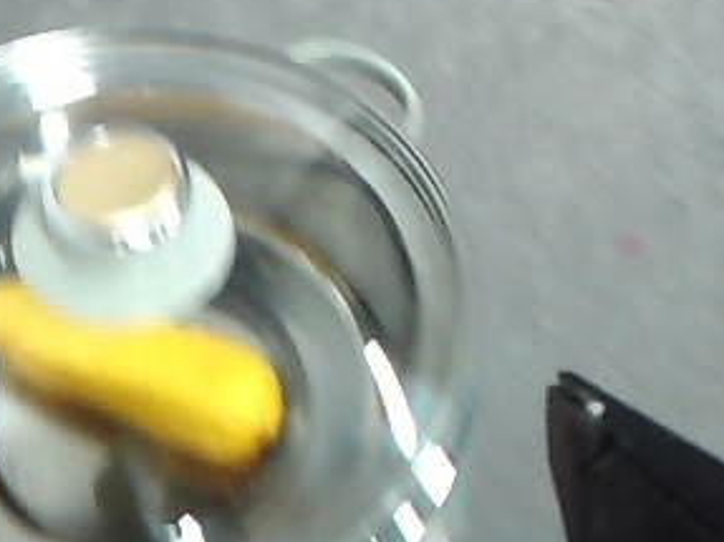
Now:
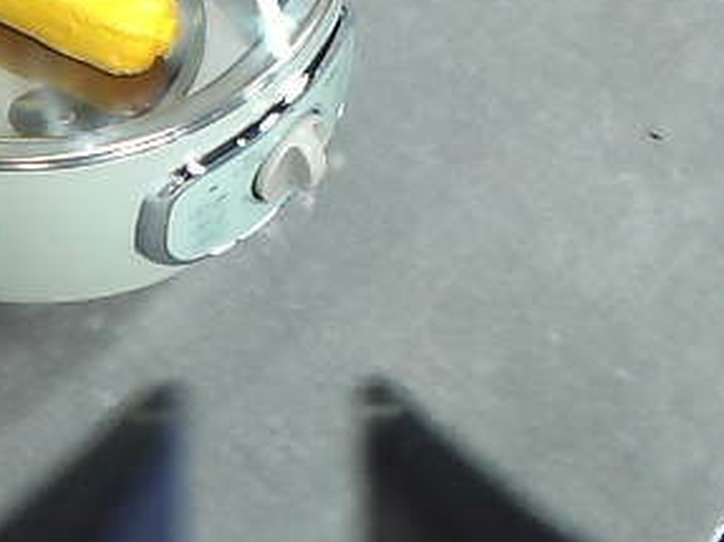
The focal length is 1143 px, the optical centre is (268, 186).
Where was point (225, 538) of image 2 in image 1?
out of view
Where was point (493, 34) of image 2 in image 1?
[615, 364]
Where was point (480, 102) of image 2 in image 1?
hidden
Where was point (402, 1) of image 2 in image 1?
[511, 332]
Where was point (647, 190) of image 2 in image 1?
out of view
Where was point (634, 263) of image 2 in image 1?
out of view
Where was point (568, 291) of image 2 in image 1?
out of view
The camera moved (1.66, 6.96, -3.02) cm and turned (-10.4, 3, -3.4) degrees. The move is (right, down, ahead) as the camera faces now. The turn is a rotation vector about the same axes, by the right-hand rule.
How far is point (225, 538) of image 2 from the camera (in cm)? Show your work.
Match in image 1: out of view, so can't triangulate
Depth ≈ 45.1 cm
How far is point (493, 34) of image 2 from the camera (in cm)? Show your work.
Match in image 1: (615, 364)
Lens distortion: small
Corrected for the turn = (615, 364) rotated by (10.4, -3, 3.4) degrees = (542, 172)
Disparity in y = 172 - 34 = 138 px
Pixels from centre = 172 - 186 = -14 px
Depth = (focal length * move down - pixels from centre * move ahead) / disparity = (1143 * 6.96 - (-14) * (-3.02)) / 138 = (7955.28 - 42.28) / 138 = 7913 / 138 = 57.3 cm
